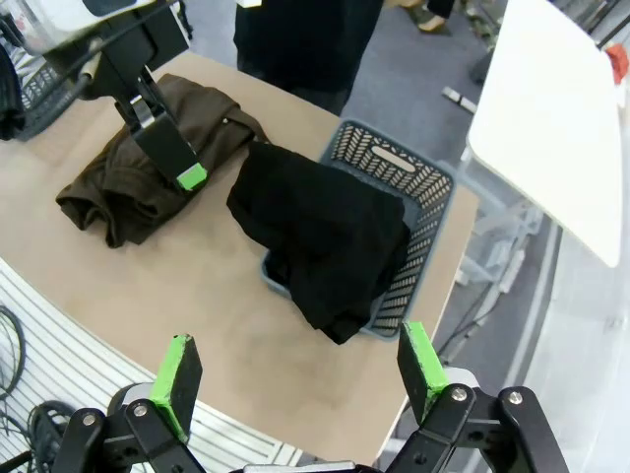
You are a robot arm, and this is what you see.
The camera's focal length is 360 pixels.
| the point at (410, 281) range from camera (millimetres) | 533 |
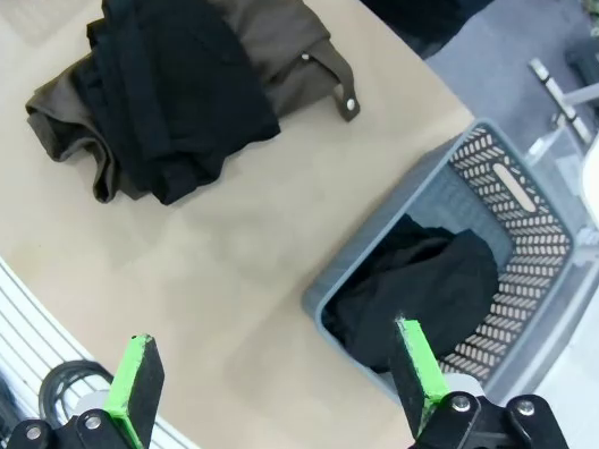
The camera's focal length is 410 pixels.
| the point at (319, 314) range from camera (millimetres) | 373 |
